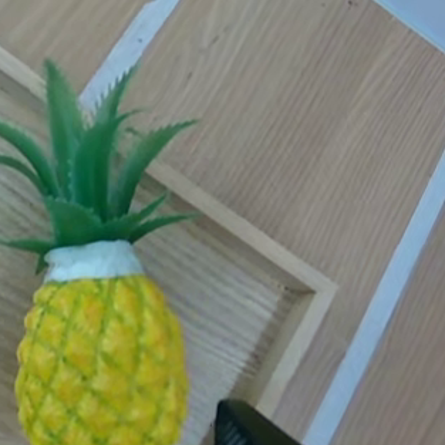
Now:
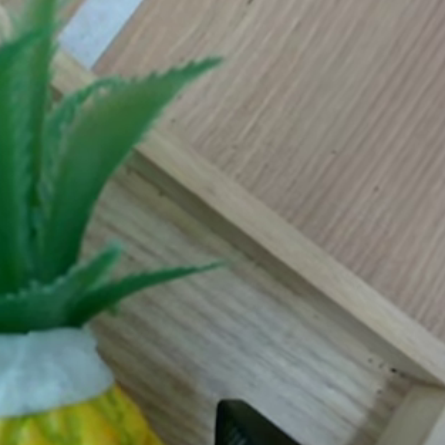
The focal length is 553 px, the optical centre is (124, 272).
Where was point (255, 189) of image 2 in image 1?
[199, 186]
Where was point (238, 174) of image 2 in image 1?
[189, 176]
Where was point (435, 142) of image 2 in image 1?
[305, 156]
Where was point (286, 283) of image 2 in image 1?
[219, 237]
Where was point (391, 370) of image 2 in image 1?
[285, 288]
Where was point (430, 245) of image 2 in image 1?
[306, 217]
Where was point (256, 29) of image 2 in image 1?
[194, 92]
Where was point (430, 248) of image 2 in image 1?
[306, 218]
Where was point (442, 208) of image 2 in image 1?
[312, 195]
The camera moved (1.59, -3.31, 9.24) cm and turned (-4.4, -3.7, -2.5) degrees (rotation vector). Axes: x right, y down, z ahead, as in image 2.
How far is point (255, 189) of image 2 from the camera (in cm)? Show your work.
Same point in image 1: (199, 186)
Lens distortion: small
With the camera's turn undone = (199, 186) rotated by (4.4, 3.7, 2.5) degrees = (242, 145)
Disparity in y = 145 - 189 = -44 px
Pixels from centre = 145 - 272 = -127 px
Depth = (focal length × move down - pixels from centre × move ahead) / disparity = (553 × (-3.31) - (-127) × 9.24) / (-44) = (-1830.43 - (-1173.48)) / (-44) = -656.95 / (-44) = 14.9 cm
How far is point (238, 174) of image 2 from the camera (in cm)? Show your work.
Same point in image 1: (189, 176)
Lens distortion: small
With the camera's turn undone = (189, 176) rotated by (4.4, 3.7, 2.5) degrees = (232, 134)
Disparity in y = 134 - 174 = -40 px
Pixels from centre = 134 - 272 = -138 px
Depth = (focal length × move down - pixels from centre × move ahead) / disparity = (553 × (-3.31) - (-138) × 9.24) / (-40) = (-1830.43 - (-1275.12)) / (-40) = -555.31 / (-40) = 13.9 cm
